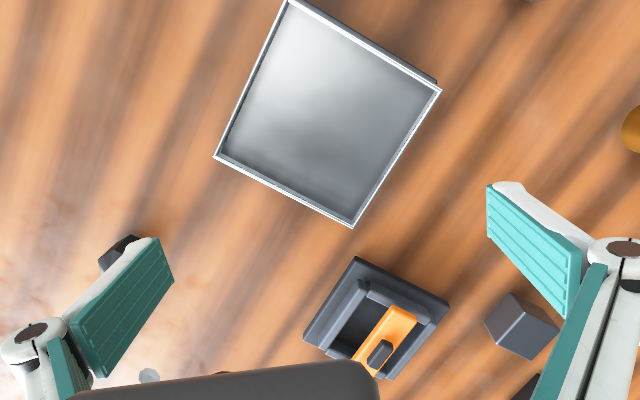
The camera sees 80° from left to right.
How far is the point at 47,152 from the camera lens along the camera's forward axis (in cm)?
27.9

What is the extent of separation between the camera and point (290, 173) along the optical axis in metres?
0.24

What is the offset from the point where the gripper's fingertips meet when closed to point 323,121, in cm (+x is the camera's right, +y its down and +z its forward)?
(0.2, -6.3, 5.8)

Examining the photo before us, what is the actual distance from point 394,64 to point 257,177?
10.3 centimetres

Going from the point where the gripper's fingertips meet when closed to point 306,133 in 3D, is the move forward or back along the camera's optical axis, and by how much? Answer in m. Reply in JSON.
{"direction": "forward", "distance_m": 0.060}

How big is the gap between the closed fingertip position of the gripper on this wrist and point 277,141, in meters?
0.09

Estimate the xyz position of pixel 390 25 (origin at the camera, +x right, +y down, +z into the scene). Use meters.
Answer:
(0.045, -0.111, 0.245)

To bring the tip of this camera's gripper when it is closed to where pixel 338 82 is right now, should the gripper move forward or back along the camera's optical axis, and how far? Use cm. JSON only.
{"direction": "forward", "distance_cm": 4.9}

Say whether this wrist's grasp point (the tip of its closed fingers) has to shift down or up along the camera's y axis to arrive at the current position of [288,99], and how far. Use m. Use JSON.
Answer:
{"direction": "up", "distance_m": 0.075}

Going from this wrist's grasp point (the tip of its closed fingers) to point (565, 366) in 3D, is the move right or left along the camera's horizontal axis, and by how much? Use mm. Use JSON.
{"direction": "right", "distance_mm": 47}

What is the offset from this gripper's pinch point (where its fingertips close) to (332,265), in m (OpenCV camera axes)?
(0.010, 0.037, 0.137)

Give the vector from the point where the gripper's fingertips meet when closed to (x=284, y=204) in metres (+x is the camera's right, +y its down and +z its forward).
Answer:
(-0.027, -0.012, 0.119)

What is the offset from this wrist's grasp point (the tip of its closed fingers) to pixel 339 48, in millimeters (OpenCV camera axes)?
(10, -101, 43)

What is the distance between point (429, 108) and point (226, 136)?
0.12m

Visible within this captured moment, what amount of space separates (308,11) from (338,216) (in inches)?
4.71

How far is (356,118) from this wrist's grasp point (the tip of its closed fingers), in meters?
0.09

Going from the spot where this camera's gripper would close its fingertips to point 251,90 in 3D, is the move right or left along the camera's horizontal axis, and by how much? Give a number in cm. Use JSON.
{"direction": "left", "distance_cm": 4.1}

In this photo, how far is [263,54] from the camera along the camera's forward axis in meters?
0.21

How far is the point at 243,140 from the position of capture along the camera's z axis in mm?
235

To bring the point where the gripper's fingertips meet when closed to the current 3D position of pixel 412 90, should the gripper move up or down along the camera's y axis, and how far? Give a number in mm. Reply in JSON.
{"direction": "up", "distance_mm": 79}
